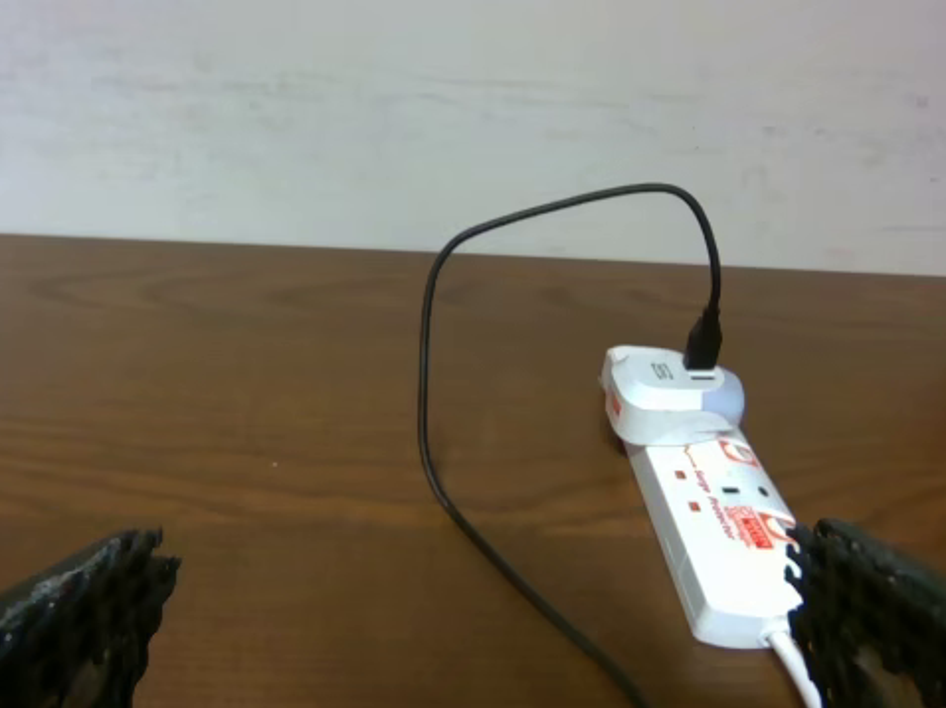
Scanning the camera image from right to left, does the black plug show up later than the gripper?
no
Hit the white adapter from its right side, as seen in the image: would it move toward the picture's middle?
yes
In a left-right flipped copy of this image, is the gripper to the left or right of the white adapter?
right
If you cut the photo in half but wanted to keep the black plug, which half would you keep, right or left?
right
